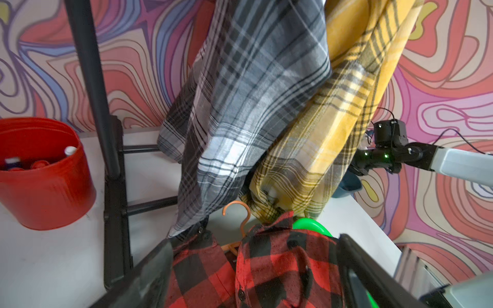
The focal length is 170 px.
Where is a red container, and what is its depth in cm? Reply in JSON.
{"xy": [48, 196], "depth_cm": 25.5}
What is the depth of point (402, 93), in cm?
59.2
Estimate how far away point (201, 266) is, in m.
0.257
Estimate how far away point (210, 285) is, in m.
0.245
